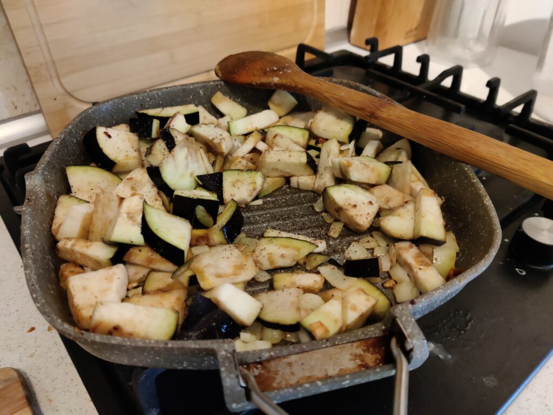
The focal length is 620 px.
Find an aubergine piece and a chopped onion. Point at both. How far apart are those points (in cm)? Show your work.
Aubergine piece: pixel (211, 327), depth ~ 37.9 cm
Chopped onion: pixel (251, 345), depth ~ 38.4 cm
Gap across the image ~ 2.7 cm
Depth gap = 38.4 - 37.9 = 0.5 cm
Distance = sqrt(gap across the image**2 + depth gap**2) = sqrt(2.7**2 + 0.5**2) = 2.7 cm
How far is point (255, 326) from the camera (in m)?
0.405
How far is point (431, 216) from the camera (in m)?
0.443
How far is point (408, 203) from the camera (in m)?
0.474
